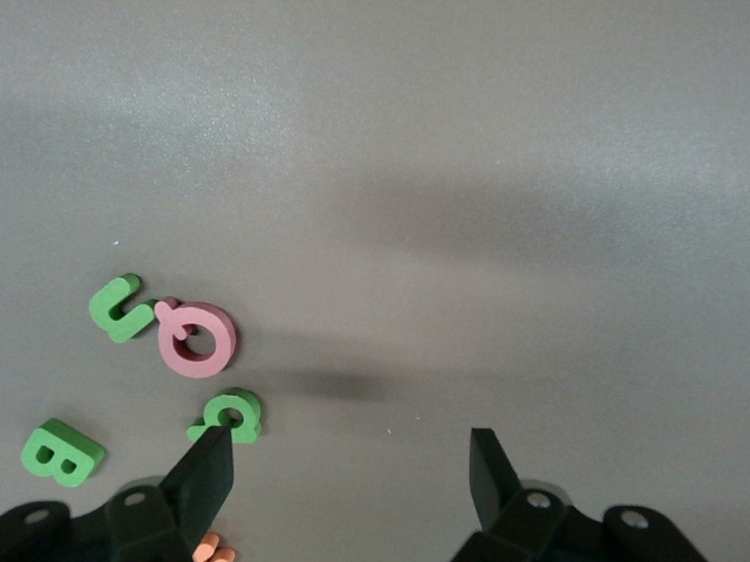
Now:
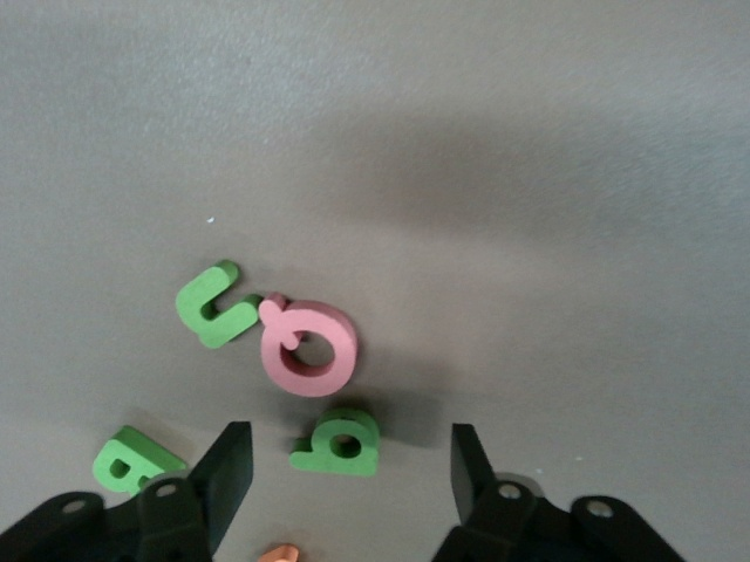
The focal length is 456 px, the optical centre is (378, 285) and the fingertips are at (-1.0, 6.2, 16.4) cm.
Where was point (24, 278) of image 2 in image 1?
out of view
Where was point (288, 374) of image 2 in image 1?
[180, 360]
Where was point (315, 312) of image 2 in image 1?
[198, 308]
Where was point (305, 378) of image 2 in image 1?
[193, 363]
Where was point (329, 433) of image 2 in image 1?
[217, 408]
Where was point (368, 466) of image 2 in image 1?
[250, 434]
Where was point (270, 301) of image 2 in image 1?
[163, 302]
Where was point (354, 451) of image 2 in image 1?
[238, 421]
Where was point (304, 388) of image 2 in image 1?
[193, 371]
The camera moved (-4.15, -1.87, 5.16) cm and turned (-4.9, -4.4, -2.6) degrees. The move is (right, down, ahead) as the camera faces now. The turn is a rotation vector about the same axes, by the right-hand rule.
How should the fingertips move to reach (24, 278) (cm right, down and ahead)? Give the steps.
In image 1: out of view, so can't triangulate
Estimated depth ≈ 16.0 cm
Right of the camera ≈ -12.6 cm
Down from the camera ≈ -0.3 cm
Offset = (right, down, depth) - fingertips = (-12.6, -0.3, 16.0) - (-1.0, 6.2, 16.4) = (-11.6, -6.5, -0.4) cm
If I closed now, would that point be between the fingertips? no
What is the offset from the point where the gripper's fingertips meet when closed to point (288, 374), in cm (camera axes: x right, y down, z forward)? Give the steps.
In image 1: (180, 360)
Lens distortion: small
With the camera's turn undone = (180, 360) rotated by (4.9, 4.4, 2.6) degrees = (220, 311)
Shift in x = 220 - 288 = -68 px
Pixels from centre = 220 - 378 = -158 px
Depth = (focal length * move right - pixels from centre * move ahead) / shift = (456 * (-4.15) - (-158) * 5.16) / (-68) = (-1892.4 - (-815.28)) / (-68) = -1077.12 / (-68) = 15.8 cm
Right of the camera = (x - centre x) * depth / focal length = (288 - 378) * 15.8 / 456 = -3.1 cm
Down from the camera = (y - centre y) * depth / focal length = (374 - 285) * 15.8 / 456 = 3.1 cm
Offset = (right, down, depth) - fingertips = (-3.1, 3.1, 15.8) - (-1.0, 6.2, 16.4) = (-2.1, -3.1, -0.6) cm
If I closed now, would that point be between the fingertips? no
